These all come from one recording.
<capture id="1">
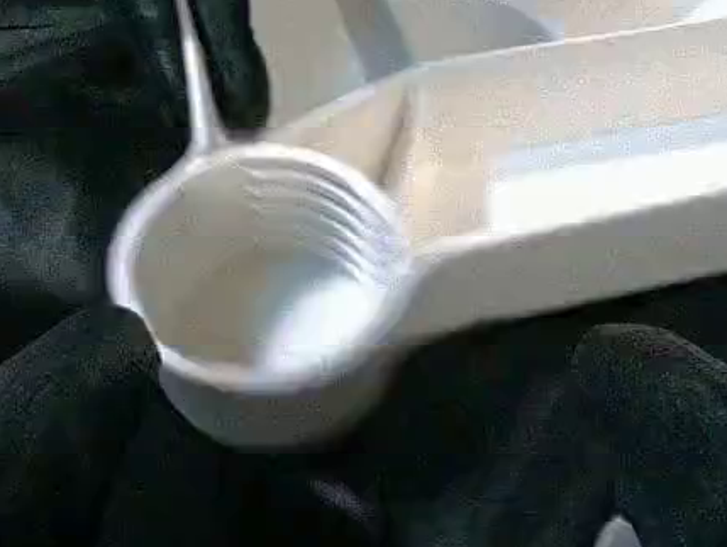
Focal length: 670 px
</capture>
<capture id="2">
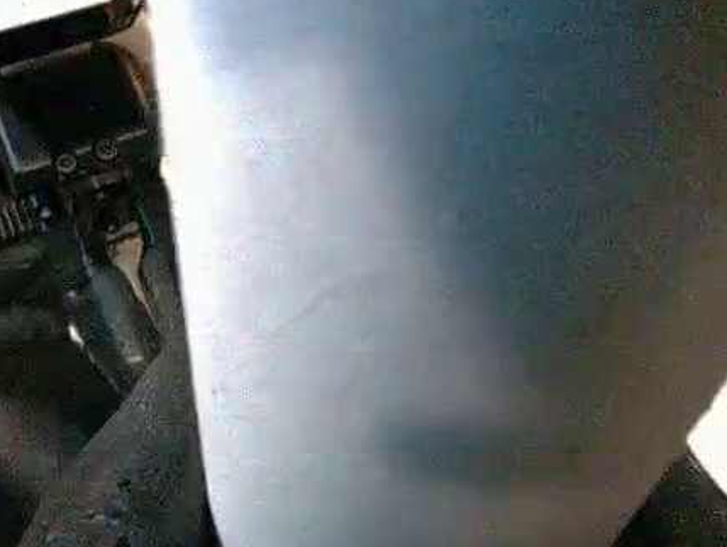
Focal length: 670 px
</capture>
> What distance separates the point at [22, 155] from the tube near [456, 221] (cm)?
16.9
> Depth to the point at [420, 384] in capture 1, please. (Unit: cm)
16.8
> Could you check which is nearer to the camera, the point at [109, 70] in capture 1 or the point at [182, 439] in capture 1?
point at [182, 439] in capture 1
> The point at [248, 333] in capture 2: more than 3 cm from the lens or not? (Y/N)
Y.
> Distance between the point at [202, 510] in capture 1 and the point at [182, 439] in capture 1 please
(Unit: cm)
1.8
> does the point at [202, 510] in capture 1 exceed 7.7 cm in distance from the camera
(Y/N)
Y.
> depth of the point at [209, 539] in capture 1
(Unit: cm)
14.7
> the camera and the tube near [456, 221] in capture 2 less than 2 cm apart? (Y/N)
N.
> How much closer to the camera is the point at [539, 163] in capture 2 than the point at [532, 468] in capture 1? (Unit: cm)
11.5
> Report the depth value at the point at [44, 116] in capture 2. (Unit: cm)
18.1
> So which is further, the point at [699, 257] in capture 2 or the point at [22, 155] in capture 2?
point at [22, 155] in capture 2
